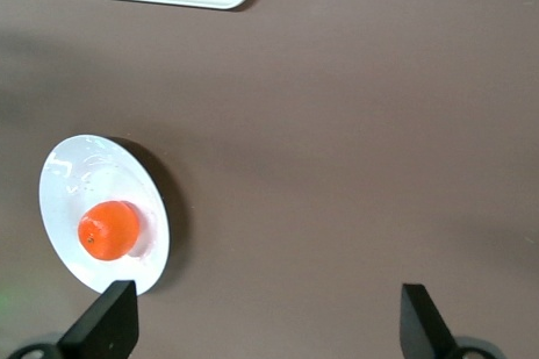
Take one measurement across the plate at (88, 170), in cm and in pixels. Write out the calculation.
True size ≈ 22.1 cm
Edge pixels: (69, 139), (139, 293)
Apparent size = √((139 - 69)² + (293 - 139)²) = 169 px
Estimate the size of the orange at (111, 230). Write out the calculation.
True size ≈ 7.2 cm
Edge pixels: (78, 230), (138, 230)
Apparent size = 138 - 78 = 60 px
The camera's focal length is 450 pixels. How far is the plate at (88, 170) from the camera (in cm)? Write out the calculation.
Depth = focal length × true size / apparent size = 450 × 22.1 / 169 = 58.8 cm
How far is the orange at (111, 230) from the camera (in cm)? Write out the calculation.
Depth = focal length × true size / apparent size = 450 × 7.2 / 60 = 54.0 cm
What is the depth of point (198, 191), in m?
0.558
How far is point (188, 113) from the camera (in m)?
0.541
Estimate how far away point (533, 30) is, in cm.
38.4
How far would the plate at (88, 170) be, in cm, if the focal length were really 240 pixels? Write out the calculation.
Depth = focal length × true size / apparent size = 240 × 22.1 / 169 = 31.4 cm
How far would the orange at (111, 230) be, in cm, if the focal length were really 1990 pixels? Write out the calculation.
Depth = focal length × true size / apparent size = 1990 × 7.2 / 60 = 238.8 cm
